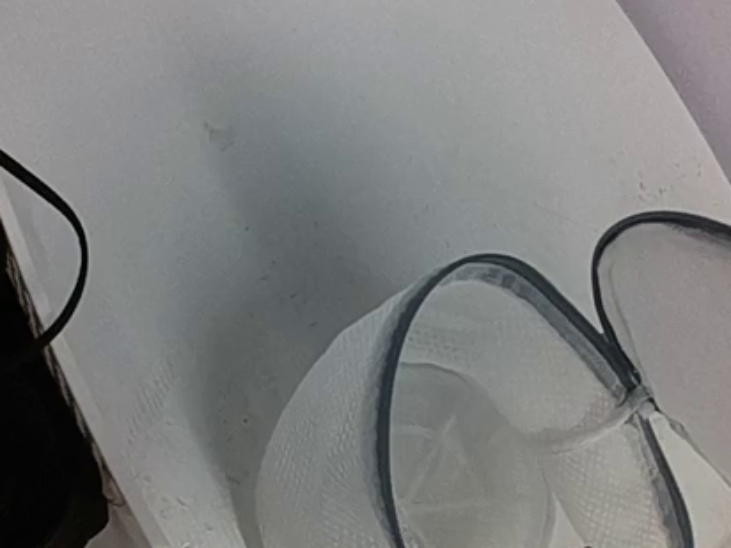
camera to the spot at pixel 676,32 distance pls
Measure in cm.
57.4 cm
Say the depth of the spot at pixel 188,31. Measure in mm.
347 mm
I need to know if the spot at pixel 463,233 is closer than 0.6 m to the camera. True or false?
true
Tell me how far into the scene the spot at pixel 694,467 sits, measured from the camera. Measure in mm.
397 mm
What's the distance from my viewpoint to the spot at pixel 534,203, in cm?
41.2 cm
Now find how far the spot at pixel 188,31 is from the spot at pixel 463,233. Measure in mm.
215 mm
